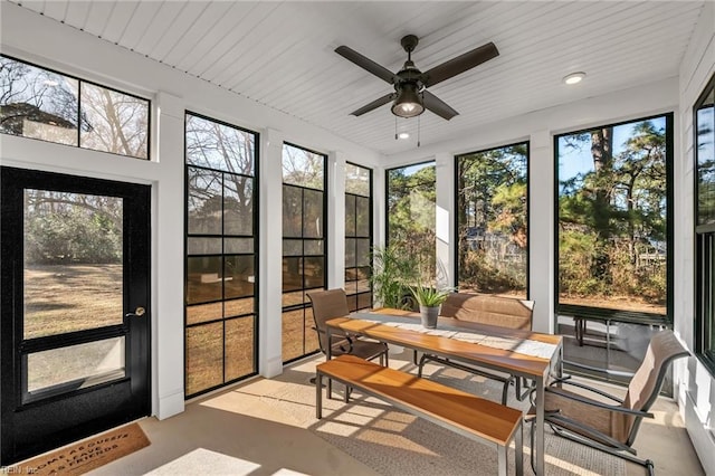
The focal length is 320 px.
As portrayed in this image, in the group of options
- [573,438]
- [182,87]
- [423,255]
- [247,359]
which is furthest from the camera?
[423,255]

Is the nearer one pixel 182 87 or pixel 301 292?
pixel 182 87

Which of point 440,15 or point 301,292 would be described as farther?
point 301,292

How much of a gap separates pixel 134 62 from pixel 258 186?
151 cm

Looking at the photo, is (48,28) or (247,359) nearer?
(48,28)

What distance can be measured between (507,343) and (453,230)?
2.23 metres

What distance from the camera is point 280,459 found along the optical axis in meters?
2.24

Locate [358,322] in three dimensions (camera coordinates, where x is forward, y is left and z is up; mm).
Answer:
(3178, -6, -847)

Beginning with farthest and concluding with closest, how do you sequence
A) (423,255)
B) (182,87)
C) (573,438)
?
(423,255) → (182,87) → (573,438)

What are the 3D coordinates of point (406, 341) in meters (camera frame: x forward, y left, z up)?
(2.61, -0.40, -0.85)

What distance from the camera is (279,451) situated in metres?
2.32

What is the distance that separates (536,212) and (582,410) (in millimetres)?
2220

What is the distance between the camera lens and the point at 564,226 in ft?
12.0

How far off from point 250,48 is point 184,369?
2.89m

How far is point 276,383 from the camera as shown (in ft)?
11.3

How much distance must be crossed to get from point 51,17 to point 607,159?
197 inches

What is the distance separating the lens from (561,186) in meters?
3.68

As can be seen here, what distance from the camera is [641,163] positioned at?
3.24m

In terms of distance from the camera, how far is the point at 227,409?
114 inches

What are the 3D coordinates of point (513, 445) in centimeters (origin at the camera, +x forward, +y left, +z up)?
(254, -125, -166)

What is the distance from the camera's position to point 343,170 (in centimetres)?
460

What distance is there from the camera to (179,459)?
222 centimetres

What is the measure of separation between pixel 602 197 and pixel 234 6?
387cm
